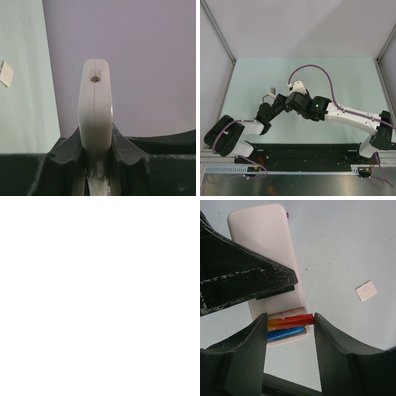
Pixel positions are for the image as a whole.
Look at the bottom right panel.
1. For the log: distance between point [308, 385] and the remote control at [264, 241]? Reply in plain English.
approx 0.346 m
2. Range to the remote control at [264, 241]? Reply in plain English.
Roughly 0.144 m from the viewpoint.
3. Could you estimate how far point [333, 367] is from the camera? Reply in plain English.
Looks like 0.079 m.
4. Where along the depth axis is point [301, 383], counting from the camera? Reply in plain English.
That's 0.365 m.
5. Find which of point [278, 318] and point [394, 225] lies farther from the camera. Reply in plain English.
Point [394, 225] is the more distant one.
6. Need depth of point [308, 385] from the camera. Reply in plain English.
I'd say 0.370 m.
7. What's the distance between point [278, 318] and point [394, 225]? Reply in plain English.
The distance is about 0.416 m.
8. Now find how far point [313, 295] is from point [333, 367]. Reply in plain English.
It comes to 0.290 m.
